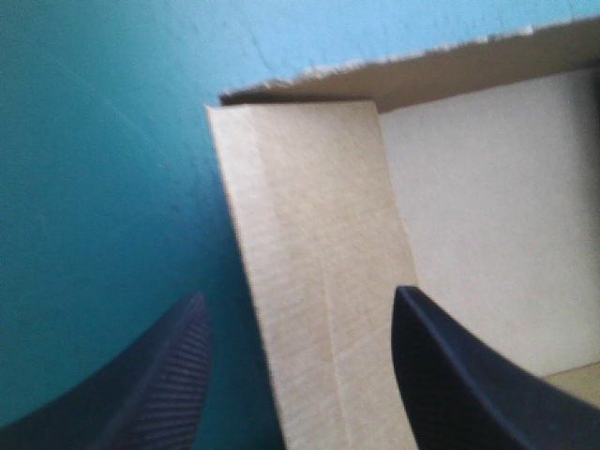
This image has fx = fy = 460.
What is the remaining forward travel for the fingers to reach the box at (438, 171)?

about 16.9 cm

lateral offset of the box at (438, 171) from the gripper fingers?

right by 8.6 cm

